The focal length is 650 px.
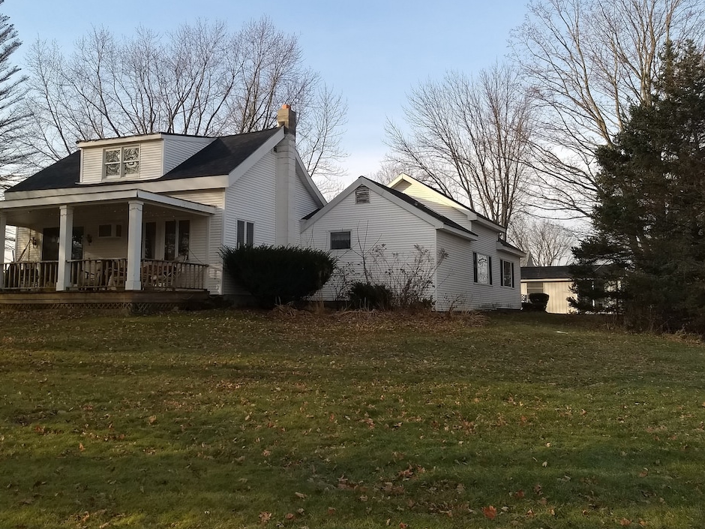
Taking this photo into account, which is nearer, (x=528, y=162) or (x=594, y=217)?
(x=594, y=217)

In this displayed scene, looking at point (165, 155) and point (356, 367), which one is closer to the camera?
point (356, 367)

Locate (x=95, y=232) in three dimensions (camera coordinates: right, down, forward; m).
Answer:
(-8.55, -1.07, 21.31)

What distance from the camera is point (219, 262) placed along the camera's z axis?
19.6m

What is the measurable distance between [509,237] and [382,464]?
45.9 metres

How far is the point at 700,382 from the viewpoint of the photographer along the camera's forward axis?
11197 mm

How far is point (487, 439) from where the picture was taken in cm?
726

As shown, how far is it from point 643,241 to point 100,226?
56.0ft

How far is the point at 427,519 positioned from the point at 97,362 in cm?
708

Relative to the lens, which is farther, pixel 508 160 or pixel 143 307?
pixel 508 160

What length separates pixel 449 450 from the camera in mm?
6820

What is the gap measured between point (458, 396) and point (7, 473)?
5662 mm

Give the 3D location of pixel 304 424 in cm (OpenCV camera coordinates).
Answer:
(-56, 181, 749)

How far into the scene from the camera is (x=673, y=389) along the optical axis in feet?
34.2

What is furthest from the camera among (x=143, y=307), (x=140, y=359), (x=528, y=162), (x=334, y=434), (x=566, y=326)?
(x=528, y=162)

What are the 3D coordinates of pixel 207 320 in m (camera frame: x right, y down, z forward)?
(-3.57, 1.38, 15.96)

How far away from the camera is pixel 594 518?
530 centimetres

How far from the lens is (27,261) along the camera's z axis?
19.5m

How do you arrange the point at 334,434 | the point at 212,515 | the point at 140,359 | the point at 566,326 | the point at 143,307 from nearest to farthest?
1. the point at 212,515
2. the point at 334,434
3. the point at 140,359
4. the point at 143,307
5. the point at 566,326

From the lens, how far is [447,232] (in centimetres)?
2244

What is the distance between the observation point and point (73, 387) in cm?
871

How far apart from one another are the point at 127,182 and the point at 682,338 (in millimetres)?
17363

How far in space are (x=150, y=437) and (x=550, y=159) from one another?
25.8 m
